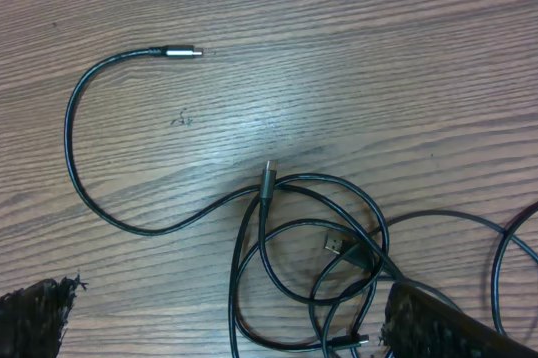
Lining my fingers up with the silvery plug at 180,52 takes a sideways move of 4.2 cm left.
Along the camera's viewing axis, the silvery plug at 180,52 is 26.4 cm out.
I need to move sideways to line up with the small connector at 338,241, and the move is 8.8 cm right.
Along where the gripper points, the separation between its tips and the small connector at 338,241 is 14.9 cm.
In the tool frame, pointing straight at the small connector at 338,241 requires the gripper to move down.
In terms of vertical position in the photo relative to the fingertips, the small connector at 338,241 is further up.
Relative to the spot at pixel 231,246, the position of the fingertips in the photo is lower.
